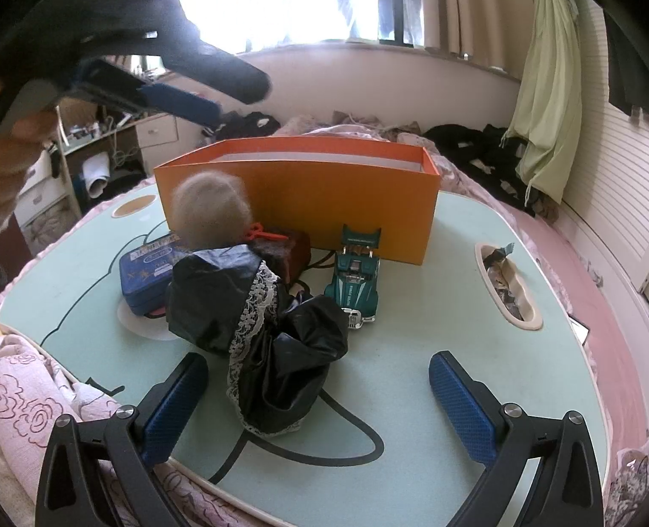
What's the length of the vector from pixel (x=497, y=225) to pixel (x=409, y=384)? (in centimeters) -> approx. 23.7 centimeters
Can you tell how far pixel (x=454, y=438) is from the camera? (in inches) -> approx. 3.2 inches
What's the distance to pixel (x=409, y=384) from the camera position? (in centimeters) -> approx. 10.6 centimeters
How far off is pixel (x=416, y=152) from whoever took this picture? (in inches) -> approx. 9.8 inches
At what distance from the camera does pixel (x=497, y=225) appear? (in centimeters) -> approx. 25.2 centimeters
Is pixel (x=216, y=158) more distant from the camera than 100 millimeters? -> yes
